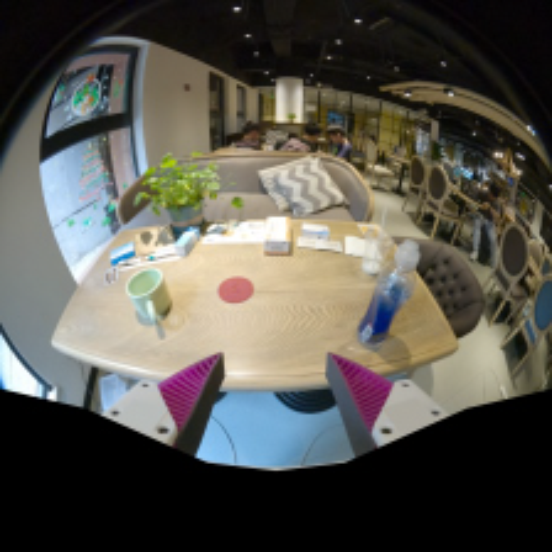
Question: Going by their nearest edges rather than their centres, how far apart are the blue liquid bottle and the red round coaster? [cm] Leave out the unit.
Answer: 25

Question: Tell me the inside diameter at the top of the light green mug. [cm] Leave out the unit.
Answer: 10

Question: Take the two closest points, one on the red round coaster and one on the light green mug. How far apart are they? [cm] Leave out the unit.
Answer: 12

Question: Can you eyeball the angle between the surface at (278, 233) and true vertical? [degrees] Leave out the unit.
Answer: 88

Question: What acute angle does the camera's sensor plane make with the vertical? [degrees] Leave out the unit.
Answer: 41

